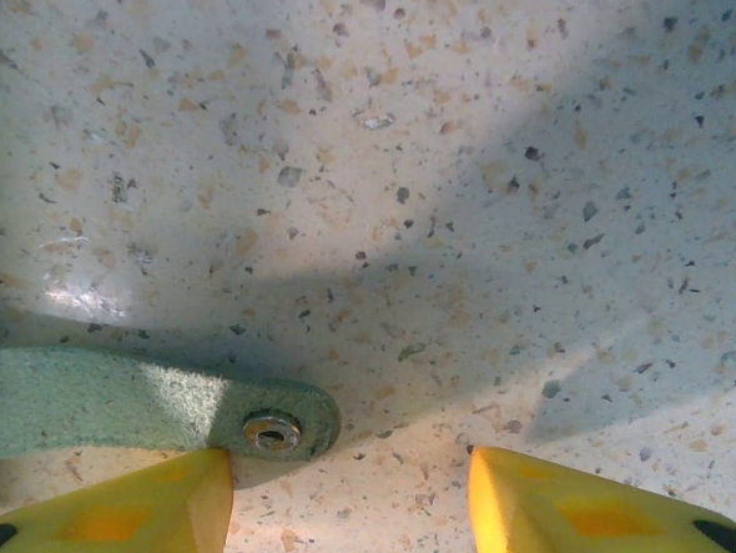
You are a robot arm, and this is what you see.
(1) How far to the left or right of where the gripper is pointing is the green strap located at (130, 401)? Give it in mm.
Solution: 38mm left
